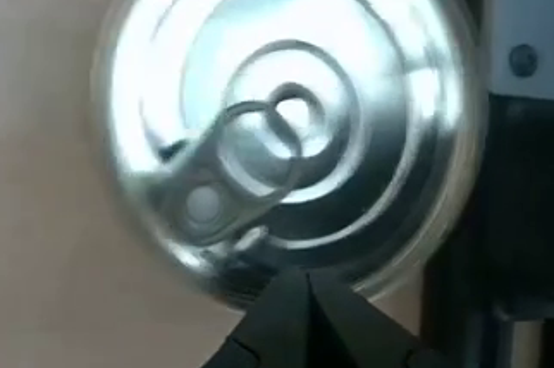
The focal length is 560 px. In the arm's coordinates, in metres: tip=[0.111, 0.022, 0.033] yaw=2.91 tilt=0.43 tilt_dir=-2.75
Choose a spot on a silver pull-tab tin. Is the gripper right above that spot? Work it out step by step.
Silver pull-tab tin: at (286, 148)
Going straight down, the gripper lands at: (232, 242)
Error right in the image ≈ 0.001 m
Error up in the image ≈ 0.027 m
Image right, in the arm's axes = (cos(yaw), sin(yaw)) = (cos(2.91), sin(2.91)) = (-0.973, 0.230)
Image up, in the arm's axes = (-sin(yaw), cos(yaw)) = (-0.230, -0.973)
Move = error right × image right + error up × image up = 0.001 × (-0.973, 0.230) + 0.027 × (-0.230, -0.973) = (-0.007, -0.026) m
Target = tip + move = (0.111, 0.022) + (-0.007, -0.026) = (0.104, -0.004) m
Length of the move = √((-0.007)² + (-0.026)²) = 0.027 m
Lined up (within 0.02 m)? 0.027 ≥ 0.02, so no
